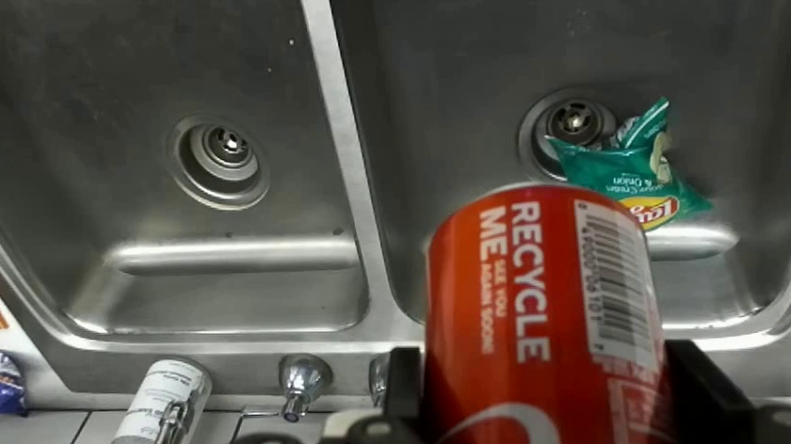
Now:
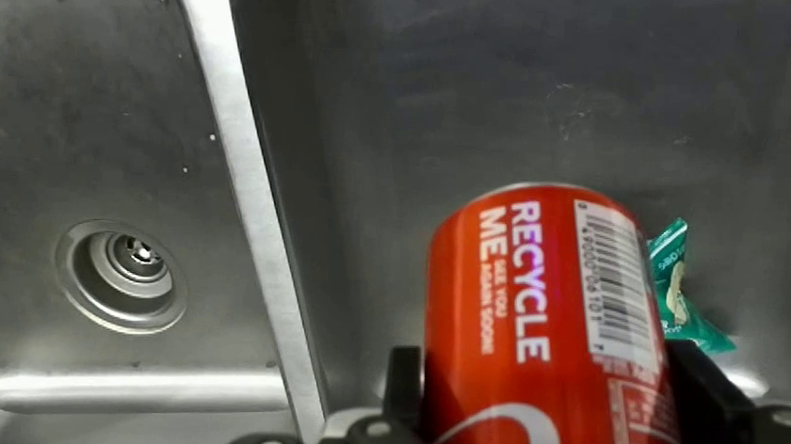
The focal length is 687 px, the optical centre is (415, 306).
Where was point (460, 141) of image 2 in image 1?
[487, 40]
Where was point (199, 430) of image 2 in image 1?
[282, 285]
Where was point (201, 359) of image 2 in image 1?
[281, 229]
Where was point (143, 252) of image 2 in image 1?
[231, 143]
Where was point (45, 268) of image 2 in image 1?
[158, 156]
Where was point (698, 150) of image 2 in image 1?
[678, 42]
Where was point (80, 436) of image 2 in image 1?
[190, 291]
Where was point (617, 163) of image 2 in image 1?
[613, 54]
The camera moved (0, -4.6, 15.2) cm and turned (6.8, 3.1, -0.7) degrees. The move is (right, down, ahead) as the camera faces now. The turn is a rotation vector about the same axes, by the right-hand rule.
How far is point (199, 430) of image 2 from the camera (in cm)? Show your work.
Match in image 1: (282, 285)
Lens distortion: small
With the camera's turn undone = (282, 285) rotated by (-6.8, -3.1, 0.7) degrees = (242, 365)
Disparity in y = 365 - 430 = -65 px
Pixels from centre = 365 - 306 = 59 px
Depth = (focal length * move down - pixels from centre * move ahead) / disparity = (687 * (-4.6) - 59 * 15.2) / (-65) = (-3160.2 - 896.8) / (-65) = -4057 / (-65) = 62.4 cm
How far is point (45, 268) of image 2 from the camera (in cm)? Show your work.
Match in image 1: (158, 156)
Lens distortion: small
With the camera's turn undone = (158, 156) rotated by (-6.8, -3.1, 0.7) degrees = (121, 234)
Disparity in x = 121 - 45 = 76 px
Pixels from centre = 121 - 415 = -294 px
Depth = (focal length * move right - pixels from centre * move ahead) / disparity = (687 * 0 - (-294) * 15.2) / 76 = (0 - (-4468.8)) / 76 = 4468.8 / 76 = 58.8 cm
